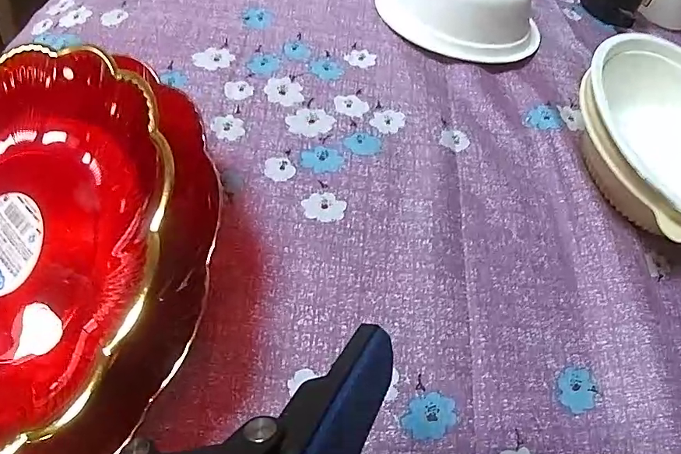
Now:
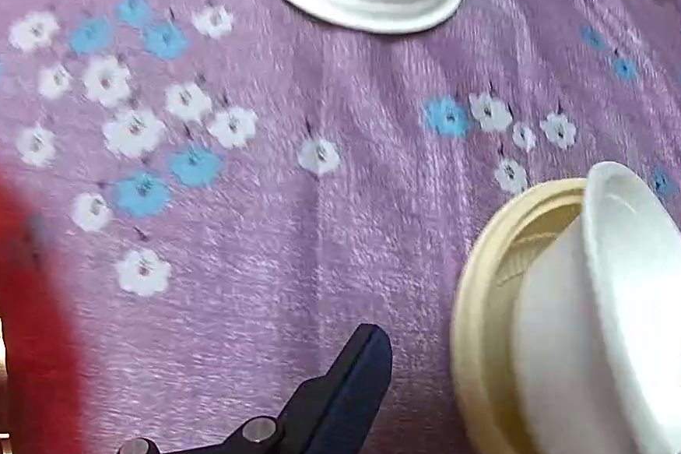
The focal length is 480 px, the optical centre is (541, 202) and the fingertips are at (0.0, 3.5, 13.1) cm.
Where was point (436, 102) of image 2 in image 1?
[533, 109]
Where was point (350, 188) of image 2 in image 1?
[480, 160]
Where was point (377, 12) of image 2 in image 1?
[481, 50]
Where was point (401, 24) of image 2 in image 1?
[501, 58]
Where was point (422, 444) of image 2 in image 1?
[547, 339]
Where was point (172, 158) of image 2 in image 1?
[343, 138]
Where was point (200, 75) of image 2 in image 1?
[358, 91]
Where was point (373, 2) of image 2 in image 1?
[478, 43]
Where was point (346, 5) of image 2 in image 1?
[458, 44]
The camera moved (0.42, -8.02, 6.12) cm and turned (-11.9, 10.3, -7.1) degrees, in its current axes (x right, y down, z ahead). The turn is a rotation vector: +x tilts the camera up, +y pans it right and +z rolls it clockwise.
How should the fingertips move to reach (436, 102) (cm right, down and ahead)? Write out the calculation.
Same point in image 1: (533, 109)
Lens distortion: small
Corrected for the turn = (533, 109) rotated by (11.9, -10.3, 7.1) degrees = (461, -9)
Disparity in y = -9 - 102 = -111 px
Pixels from centre = -9 - 202 = -211 px
Depth = (focal length × move down - pixels from centre × move ahead) / disparity = (480 × (-8.02) - (-211) × 6.12) / (-111) = (-3849.6 - (-1291.32)) / (-111) = -2558.28 / (-111) = 23.0 cm
Right of the camera ≈ -5.2 cm
Down from the camera ≈ -5.0 cm
From the fingertips = (right, down, depth) - fingertips = (-5.2, -5.0, 23.0) - (0.0, 3.5, 13.1) = (-5.2, -8.5, 9.9) cm
If I closed now, would that point be between the fingertips? no
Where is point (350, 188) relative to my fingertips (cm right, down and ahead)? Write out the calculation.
Same point in image 1: (480, 160)
Lens distortion: small
Corrected for the turn = (480, 160) rotated by (11.9, -10.3, 7.1) degrees = (397, 39)
Disparity in y = 39 - 188 = -149 px
Pixels from centre = 39 - 202 = -163 px
Depth = (focal length × move down - pixels from centre × move ahead) / disparity = (480 × (-8.02) - (-163) × 6.12) / (-149) = (-3849.6 - (-997.56)) / (-149) = -2852.04 / (-149) = 19.1 cm
Right of the camera ≈ -8.0 cm
Down from the camera ≈ -0.6 cm
From the fingertips = (right, down, depth) - fingertips = (-8.0, -0.6, 19.1) - (0.0, 3.5, 13.1) = (-8.0, -4.1, 6.0) cm
If I closed now, would that point be between the fingertips? no
